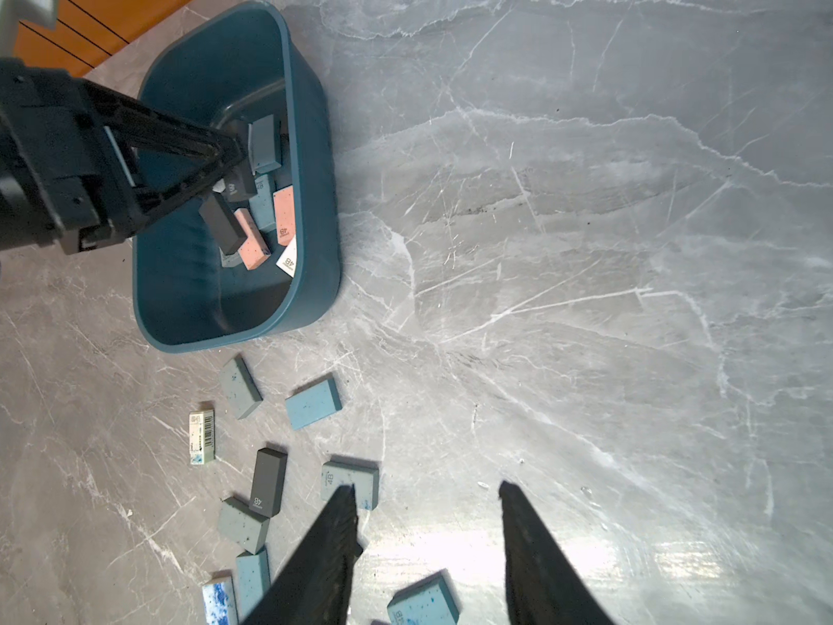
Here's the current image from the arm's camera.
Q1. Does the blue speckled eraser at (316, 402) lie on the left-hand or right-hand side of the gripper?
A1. That's left.

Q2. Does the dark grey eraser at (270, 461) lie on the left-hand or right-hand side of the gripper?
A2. That's left.

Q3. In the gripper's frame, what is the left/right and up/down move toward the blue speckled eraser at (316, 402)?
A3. Go 90 millimetres to the left and 100 millimetres down.

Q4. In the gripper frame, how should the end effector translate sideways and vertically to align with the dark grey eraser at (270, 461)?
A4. The in-plane displacement from the gripper axis to the dark grey eraser at (270, 461) amounts to 130 millimetres to the left and 146 millimetres down.

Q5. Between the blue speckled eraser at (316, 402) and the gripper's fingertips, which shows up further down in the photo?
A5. The gripper's fingertips are further down in the photo.

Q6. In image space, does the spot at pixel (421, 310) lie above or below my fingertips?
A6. In the picture, the spot at pixel (421, 310) is above the fingertips.

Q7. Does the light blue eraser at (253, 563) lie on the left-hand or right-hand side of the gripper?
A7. That's left.

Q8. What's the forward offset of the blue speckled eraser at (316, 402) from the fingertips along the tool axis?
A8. About 153 millimetres along the axis.

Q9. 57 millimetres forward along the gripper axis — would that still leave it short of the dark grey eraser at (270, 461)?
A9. yes

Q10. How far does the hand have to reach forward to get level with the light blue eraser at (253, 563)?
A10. About 102 millimetres along the axis.

